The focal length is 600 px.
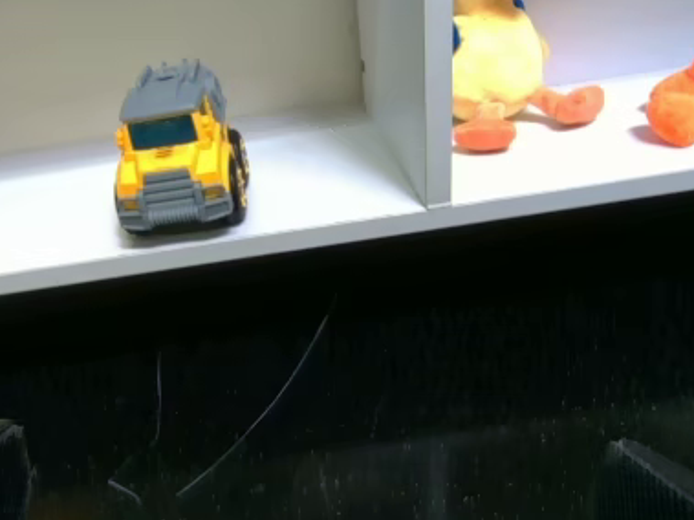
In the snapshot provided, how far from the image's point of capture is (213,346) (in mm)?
370

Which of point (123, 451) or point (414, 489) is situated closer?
point (414, 489)

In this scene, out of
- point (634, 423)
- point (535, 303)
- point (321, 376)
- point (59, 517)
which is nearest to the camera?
point (59, 517)

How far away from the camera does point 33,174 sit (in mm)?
399

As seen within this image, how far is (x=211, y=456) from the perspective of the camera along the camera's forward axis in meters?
0.293

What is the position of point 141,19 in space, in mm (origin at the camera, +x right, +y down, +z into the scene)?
(-146, -171, 413)

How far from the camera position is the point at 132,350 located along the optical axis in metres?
0.371

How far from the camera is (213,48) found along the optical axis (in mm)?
431

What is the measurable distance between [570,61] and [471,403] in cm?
26.2

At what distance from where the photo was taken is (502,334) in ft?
1.183

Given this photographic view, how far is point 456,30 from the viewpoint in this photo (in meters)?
0.356

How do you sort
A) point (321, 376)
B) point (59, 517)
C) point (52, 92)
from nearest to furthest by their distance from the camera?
point (59, 517) → point (321, 376) → point (52, 92)

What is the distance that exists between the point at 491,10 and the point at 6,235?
0.306m

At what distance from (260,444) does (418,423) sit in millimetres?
81

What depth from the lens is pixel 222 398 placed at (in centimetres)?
32.9

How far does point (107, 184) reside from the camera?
372 mm

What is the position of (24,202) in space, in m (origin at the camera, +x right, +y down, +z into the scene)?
(-0.205, -0.037, 0.358)

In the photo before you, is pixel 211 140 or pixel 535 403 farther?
pixel 535 403

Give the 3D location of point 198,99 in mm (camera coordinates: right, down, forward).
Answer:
(-73, -78, 285)

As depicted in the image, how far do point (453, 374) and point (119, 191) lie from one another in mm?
201

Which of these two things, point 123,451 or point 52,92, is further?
point 52,92

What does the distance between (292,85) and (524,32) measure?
171 mm

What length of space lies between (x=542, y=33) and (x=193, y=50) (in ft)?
0.801
